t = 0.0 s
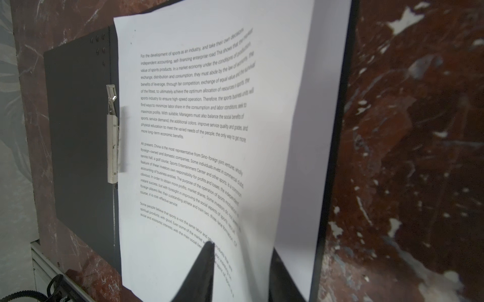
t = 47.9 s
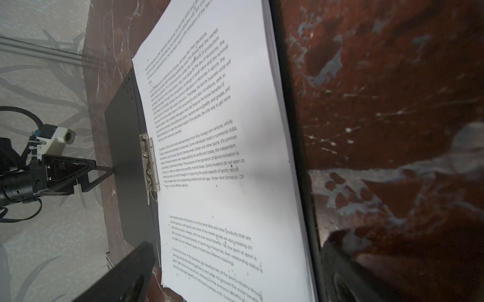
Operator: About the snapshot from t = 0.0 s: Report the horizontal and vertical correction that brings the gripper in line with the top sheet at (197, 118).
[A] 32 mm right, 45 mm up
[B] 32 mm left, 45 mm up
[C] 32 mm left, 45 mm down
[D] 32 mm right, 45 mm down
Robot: B
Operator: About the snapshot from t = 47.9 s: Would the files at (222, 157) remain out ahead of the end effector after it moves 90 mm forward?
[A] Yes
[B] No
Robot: B
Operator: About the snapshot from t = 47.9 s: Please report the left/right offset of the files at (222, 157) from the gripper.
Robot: 9 mm left
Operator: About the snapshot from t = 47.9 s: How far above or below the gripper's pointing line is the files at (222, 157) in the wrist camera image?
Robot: 20 mm up
